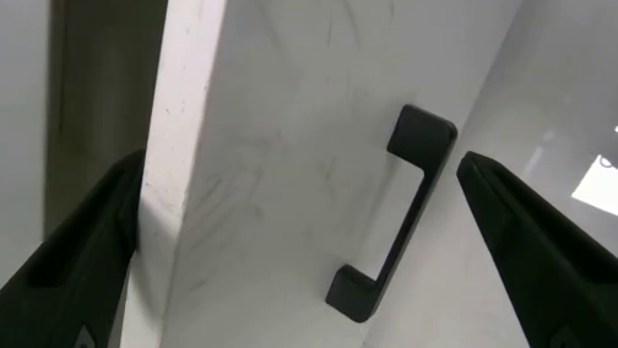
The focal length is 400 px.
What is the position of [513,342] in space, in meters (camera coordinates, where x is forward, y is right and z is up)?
(0.565, 0.283, -0.235)

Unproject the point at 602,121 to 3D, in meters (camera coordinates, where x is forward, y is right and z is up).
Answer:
(0.484, 0.335, 0.059)

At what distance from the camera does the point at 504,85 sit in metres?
0.532

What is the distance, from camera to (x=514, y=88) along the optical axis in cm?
52.7

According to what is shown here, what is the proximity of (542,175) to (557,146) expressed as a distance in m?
0.039

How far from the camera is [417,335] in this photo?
0.639 meters

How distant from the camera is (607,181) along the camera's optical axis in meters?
0.488

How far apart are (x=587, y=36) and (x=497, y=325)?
38.3 centimetres

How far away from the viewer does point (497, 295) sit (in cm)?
56.6

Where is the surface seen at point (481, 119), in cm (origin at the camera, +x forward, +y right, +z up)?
(54.8, 22.6, 7.1)

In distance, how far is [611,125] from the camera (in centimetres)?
48.0

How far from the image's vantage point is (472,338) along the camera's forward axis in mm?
593

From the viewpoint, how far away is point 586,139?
0.494m

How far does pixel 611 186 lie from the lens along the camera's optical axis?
0.487 meters
